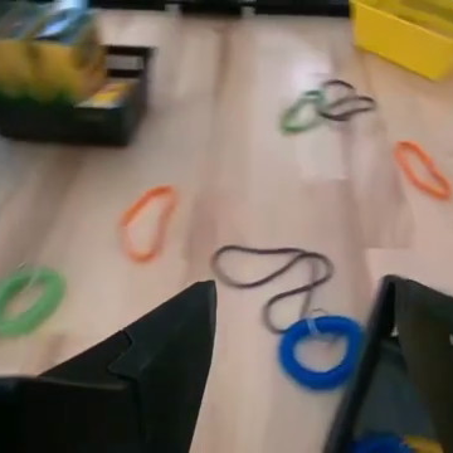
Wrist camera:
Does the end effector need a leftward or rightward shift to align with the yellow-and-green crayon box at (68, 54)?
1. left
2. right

1

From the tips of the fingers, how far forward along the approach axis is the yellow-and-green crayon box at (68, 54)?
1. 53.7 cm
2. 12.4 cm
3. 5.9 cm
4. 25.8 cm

4

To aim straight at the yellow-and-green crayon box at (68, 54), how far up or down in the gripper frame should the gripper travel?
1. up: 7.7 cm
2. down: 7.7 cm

1

